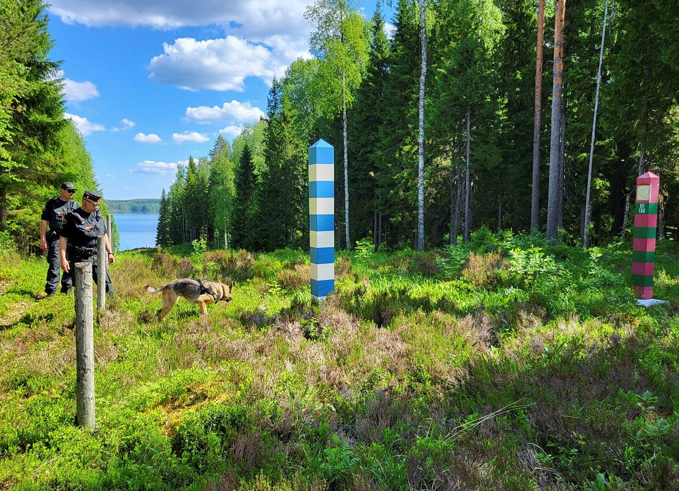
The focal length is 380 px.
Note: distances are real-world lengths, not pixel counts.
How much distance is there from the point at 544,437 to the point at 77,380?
3637 mm

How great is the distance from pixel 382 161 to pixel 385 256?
10.3 metres

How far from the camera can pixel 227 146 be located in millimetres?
61219

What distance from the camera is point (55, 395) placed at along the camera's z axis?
3.58 meters

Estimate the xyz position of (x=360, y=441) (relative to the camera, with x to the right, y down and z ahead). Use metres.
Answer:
(0.15, 1.45, 2.81)

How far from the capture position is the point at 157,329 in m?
5.22

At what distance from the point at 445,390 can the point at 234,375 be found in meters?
2.10

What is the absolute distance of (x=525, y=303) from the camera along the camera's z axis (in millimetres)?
5949

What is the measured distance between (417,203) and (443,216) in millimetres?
5790

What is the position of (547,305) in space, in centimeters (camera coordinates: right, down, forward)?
(318, 92, 580)

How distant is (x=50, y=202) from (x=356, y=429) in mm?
7789

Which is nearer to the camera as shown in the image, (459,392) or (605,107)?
(459,392)

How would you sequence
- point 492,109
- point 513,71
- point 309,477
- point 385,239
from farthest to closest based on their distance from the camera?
1. point 385,239
2. point 513,71
3. point 492,109
4. point 309,477

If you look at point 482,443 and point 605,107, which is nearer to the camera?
point 482,443

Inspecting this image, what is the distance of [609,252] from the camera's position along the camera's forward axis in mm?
11703

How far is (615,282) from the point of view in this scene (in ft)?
24.3

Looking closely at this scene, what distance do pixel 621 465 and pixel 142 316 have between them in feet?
19.2

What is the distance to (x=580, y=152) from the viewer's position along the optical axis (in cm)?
1875

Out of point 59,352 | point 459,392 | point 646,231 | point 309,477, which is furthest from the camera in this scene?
point 646,231

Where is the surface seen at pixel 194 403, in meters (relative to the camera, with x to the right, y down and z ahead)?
(-1.32, 1.44, 3.47)

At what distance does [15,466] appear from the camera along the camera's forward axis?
2.59 metres

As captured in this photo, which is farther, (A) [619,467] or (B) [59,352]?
(B) [59,352]

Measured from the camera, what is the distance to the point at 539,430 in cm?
299
